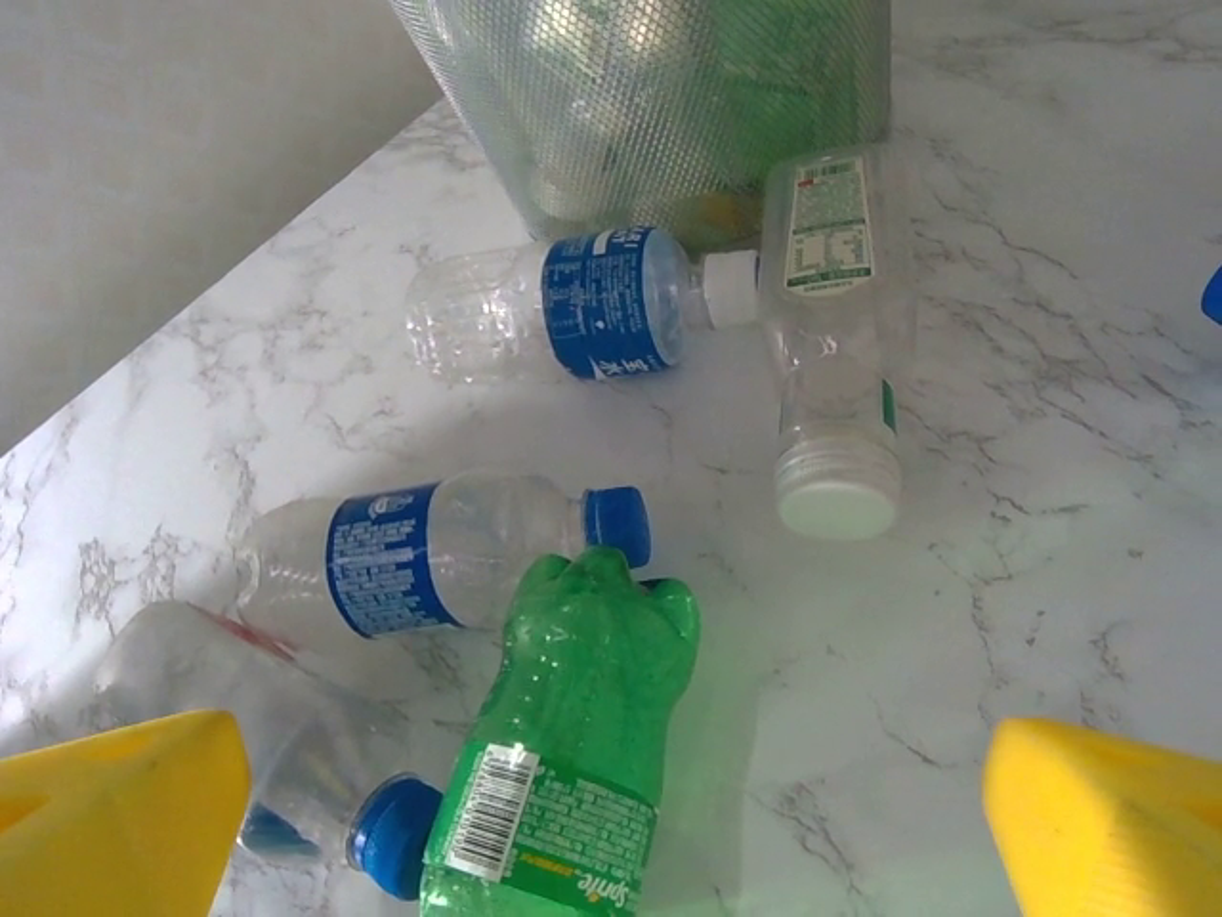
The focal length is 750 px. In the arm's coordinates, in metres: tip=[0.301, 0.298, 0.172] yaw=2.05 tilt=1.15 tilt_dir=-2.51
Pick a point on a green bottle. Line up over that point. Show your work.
Green bottle: at (548, 810)
Going straight down, the gripper lands: below the image
Offset right in the image ≈ -0.050 m
Offset up in the image ≈ 0.023 m
Image right, in the arm's axes = (cos(yaw), sin(yaw)) = (cos(2.05), sin(2.05)) = (-0.461, 0.887)
Image up, in the arm's axes = (-sin(yaw), cos(yaw)) = (-0.887, -0.461)
Move = offset right × image right + offset up × image up = -0.050 × (-0.461, 0.887) + 0.023 × (-0.887, -0.461) = (0.003, -0.055) m
Target = tip + move = (0.301, 0.298) + (0.003, -0.055) = (0.304, 0.243) m
Distance to move = √(0.003² + (-0.055)²) = 0.055 m
Lined up to begin with (within 0.02 m)? 0.055 ≥ 0.02, so no
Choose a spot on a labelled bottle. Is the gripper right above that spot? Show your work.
Labelled bottle: at (604, 304)
Going straight down, the gripper lands: below the image
Offset right in the image ≈ -0.038 m
Offset up in the image ≈ 0.216 m
Image right, in the arm's axes = (cos(yaw), sin(yaw)) = (cos(2.05), sin(2.05)) = (-0.461, 0.887)
Image up, in the arm's axes = (-sin(yaw), cos(yaw)) = (-0.887, -0.461)
Move = offset right × image right + offset up × image up = -0.038 × (-0.461, 0.887) + 0.216 × (-0.887, -0.461) = (-0.174, -0.133) m
Target = tip + move = (0.301, 0.298) + (-0.174, -0.133) = (0.127, 0.165) m
Distance to move = √((-0.174)² + (-0.133)²) = 0.219 m
Lined up (within 0.02 m)? 0.219 ≥ 0.02, so no
